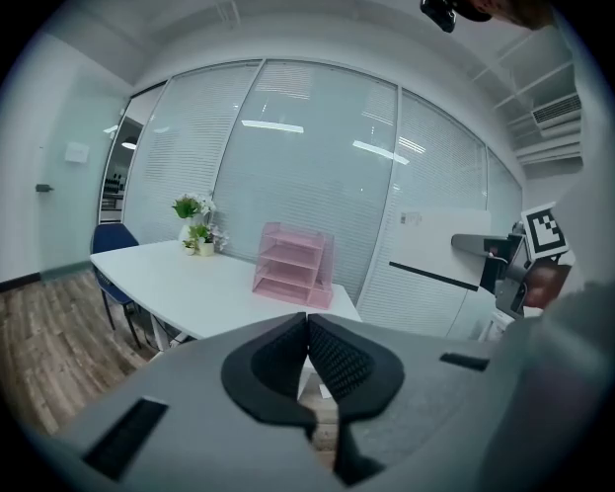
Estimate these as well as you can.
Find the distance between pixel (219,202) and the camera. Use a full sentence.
The photo places pixel (219,202) at a depth of 86.7cm.

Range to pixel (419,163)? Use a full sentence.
From the viewpoint of this photo, pixel (419,163) is 83.5cm away.

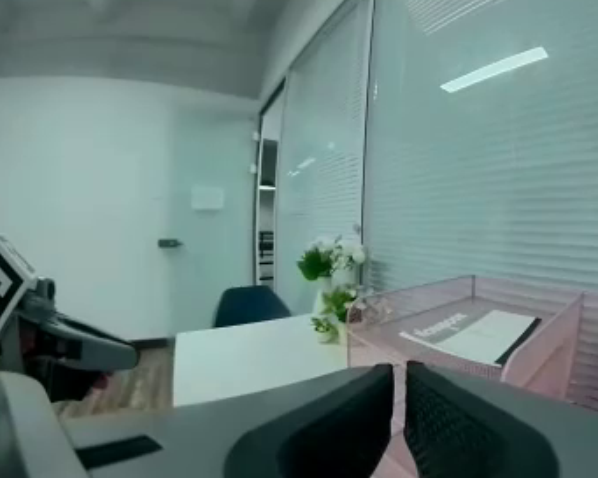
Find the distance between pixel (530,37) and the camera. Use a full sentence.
The photo places pixel (530,37) at a depth of 32.8cm.

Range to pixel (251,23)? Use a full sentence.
From the viewpoint of this photo, pixel (251,23) is 299.4cm away.

